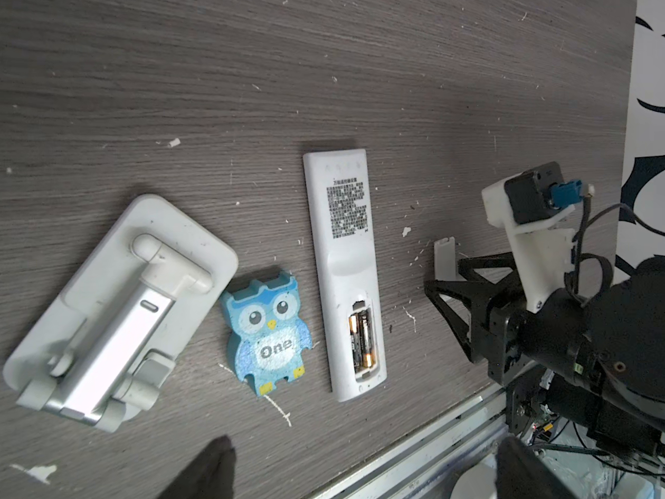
Input: Let me know how far beyond the white folding phone stand seen at (117, 312) the remote control seen at (344, 268) sits along the viewing direction. [millimetres] Roughly is fine.
Output: 72mm
Input: Can you tell if pixel (230, 278) is more than 100mm away from the camera?
Output: Yes
Input: depth from camera for the small white battery cover seen at (443, 254)
[millimetres] Roughly is fine.
Output: 349mm
Input: what is distance of pixel (26, 268) to the camera
[millimetres] Roughly is fine.
Output: 187mm
Input: Between pixel (91, 114) and pixel (532, 110), which is further from where the shot was taken?
Output: Pixel (532, 110)
Input: How far does pixel (546, 284) lie from the point of view of this shot? [millimetres] Roughly is fine.
Output: 245mm
Input: Where along the depth axis is pixel (344, 279), counting from the camera? [millimetres] Roughly is fine.
Output: 263mm
